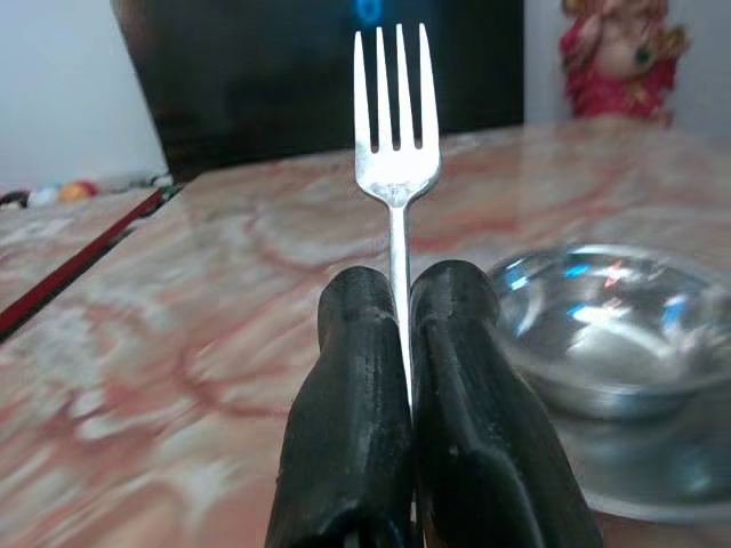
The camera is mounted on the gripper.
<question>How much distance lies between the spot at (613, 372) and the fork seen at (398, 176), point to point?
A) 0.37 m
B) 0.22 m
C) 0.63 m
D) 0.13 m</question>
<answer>B</answer>
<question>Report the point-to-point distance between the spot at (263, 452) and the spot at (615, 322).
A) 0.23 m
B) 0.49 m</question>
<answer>A</answer>
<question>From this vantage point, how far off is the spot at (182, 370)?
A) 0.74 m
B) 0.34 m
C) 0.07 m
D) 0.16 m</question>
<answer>B</answer>
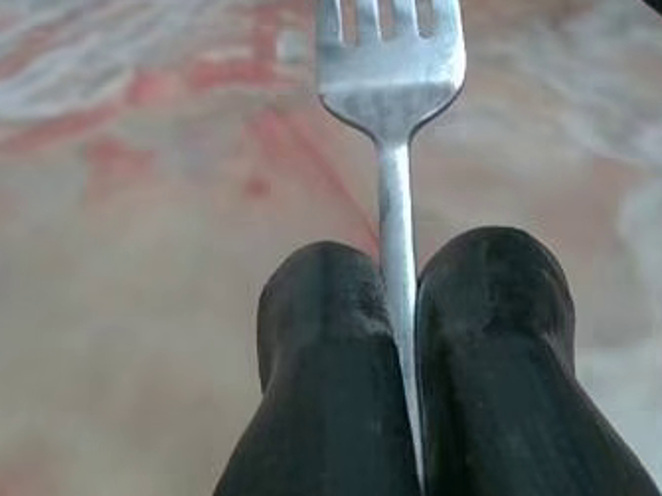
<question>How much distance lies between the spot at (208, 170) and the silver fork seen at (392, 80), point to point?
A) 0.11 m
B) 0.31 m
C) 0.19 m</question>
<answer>C</answer>
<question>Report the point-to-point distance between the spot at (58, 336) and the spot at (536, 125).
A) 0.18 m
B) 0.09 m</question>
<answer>A</answer>
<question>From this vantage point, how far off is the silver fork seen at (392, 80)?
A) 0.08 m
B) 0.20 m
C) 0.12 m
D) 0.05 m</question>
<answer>C</answer>
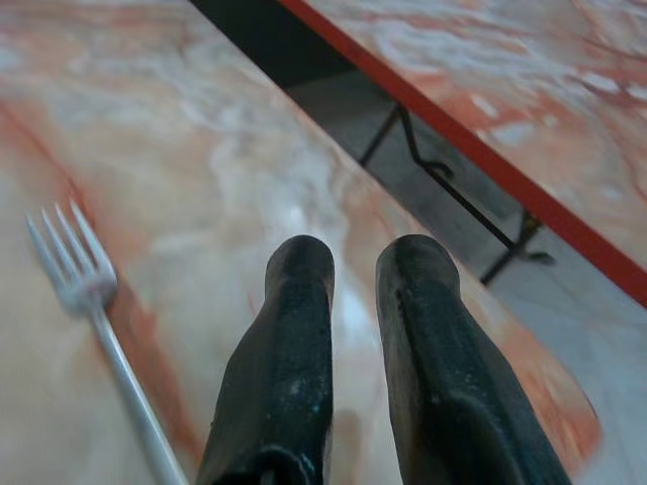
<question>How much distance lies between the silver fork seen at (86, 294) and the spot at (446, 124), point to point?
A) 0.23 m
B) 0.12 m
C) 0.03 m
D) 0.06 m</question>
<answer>A</answer>
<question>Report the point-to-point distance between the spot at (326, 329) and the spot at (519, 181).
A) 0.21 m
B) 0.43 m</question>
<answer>A</answer>
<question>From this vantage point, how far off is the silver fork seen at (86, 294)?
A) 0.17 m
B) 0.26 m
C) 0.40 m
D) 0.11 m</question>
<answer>A</answer>
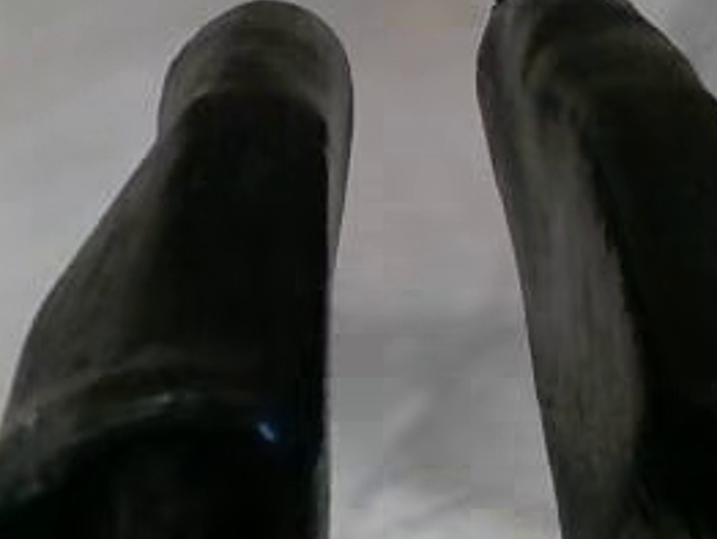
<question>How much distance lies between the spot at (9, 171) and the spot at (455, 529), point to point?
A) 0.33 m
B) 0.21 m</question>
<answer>A</answer>
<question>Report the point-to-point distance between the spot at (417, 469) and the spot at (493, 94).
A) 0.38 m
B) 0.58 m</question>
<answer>B</answer>
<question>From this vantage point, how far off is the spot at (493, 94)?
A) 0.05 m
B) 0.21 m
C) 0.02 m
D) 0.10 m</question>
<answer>D</answer>
